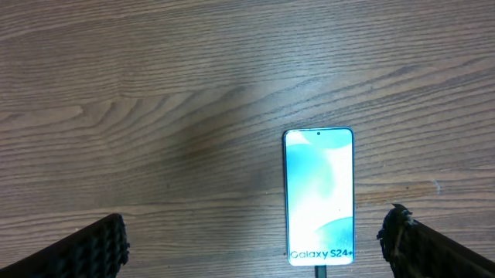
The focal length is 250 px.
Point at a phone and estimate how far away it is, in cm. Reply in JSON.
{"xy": [319, 147], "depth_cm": 27.2}
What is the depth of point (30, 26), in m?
0.276
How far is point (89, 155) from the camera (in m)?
0.290
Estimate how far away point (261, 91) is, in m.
0.276
